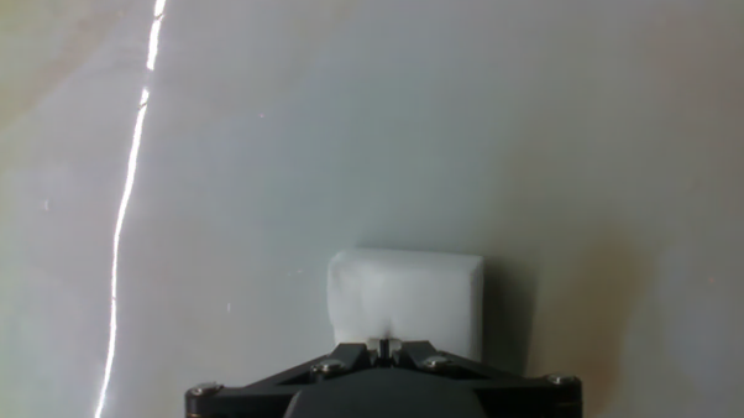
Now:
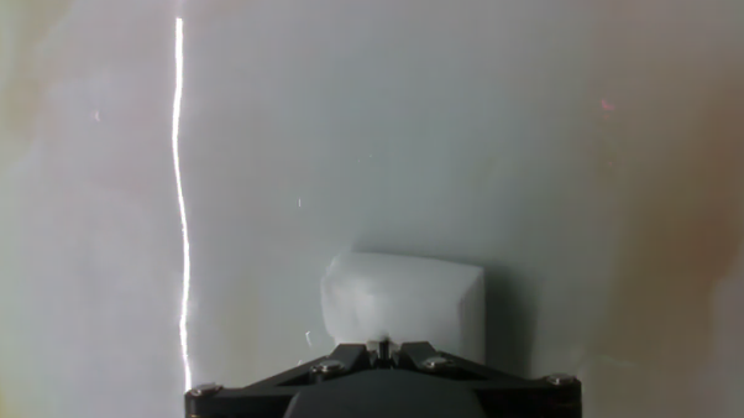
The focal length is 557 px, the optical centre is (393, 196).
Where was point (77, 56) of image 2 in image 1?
[31, 165]
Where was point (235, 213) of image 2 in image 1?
[175, 329]
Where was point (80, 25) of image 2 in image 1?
[39, 136]
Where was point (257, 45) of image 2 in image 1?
[215, 172]
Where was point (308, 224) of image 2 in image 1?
[248, 345]
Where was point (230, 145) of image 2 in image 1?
[178, 263]
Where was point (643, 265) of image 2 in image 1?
hidden
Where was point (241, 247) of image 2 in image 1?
[178, 364]
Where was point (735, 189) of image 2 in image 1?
[631, 337]
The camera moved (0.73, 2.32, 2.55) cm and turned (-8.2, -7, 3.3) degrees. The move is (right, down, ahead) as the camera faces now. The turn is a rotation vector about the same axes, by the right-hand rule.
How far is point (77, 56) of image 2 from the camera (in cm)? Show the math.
In image 1: (31, 165)
Lens distortion: small
Corrected for the turn = (31, 165) rotated by (8.2, 7, -3.3) degrees = (113, 107)
Shift in y = 107 - 56 = 51 px
Pixels from centre = 107 - 196 = -89 px
Depth = (focal length × move down - pixels from centre × move ahead) / shift = (557 × 2.32 - (-89) × 2.55) / 51 = (1292.24 - (-226.95)) / 51 = 1519.19 / 51 = 29.8 cm
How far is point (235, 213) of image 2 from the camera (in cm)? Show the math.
In image 1: (175, 329)
Lens distortion: small
Corrected for the turn = (175, 329) rotated by (8.2, 7, -3.3) degrees = (260, 253)
Shift in y = 253 - 213 = 40 px
Pixels from centre = 253 - 196 = 57 px
Depth = (focal length × move down - pixels from centre × move ahead) / shift = (557 × 2.32 - 57 × 2.55) / 40 = (1292.24 - 145.35) / 40 = 1146.89 / 40 = 28.7 cm
